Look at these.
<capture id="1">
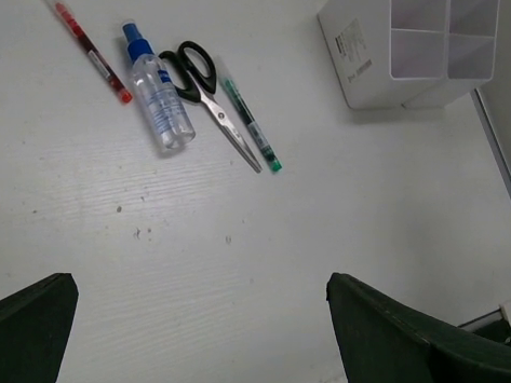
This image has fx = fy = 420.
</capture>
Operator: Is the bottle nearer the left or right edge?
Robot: left
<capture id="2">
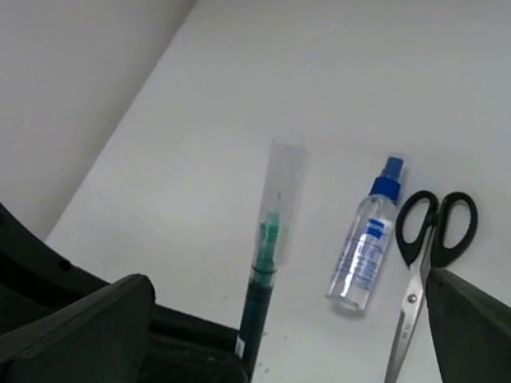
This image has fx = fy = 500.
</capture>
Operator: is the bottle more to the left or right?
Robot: right
